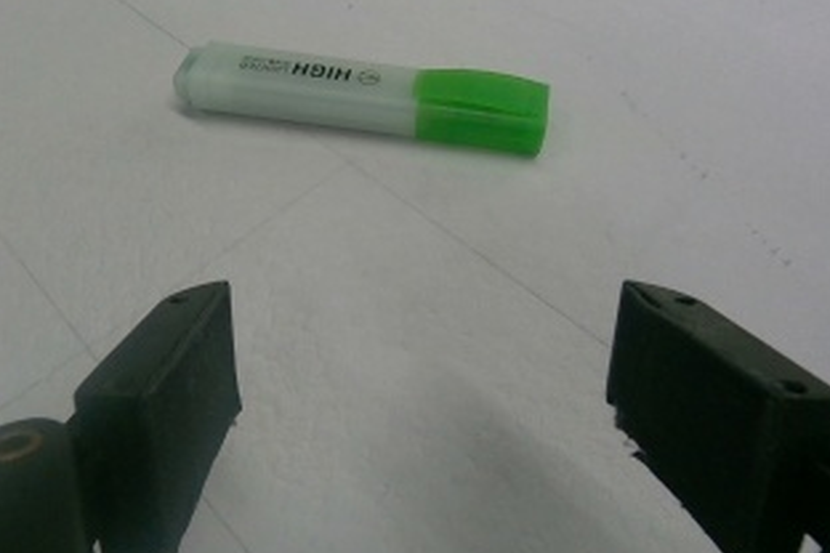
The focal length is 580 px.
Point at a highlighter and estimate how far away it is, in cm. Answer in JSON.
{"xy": [360, 94], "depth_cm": 18.1}
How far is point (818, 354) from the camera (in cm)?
14.2
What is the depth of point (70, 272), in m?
0.163
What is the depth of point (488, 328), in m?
0.149
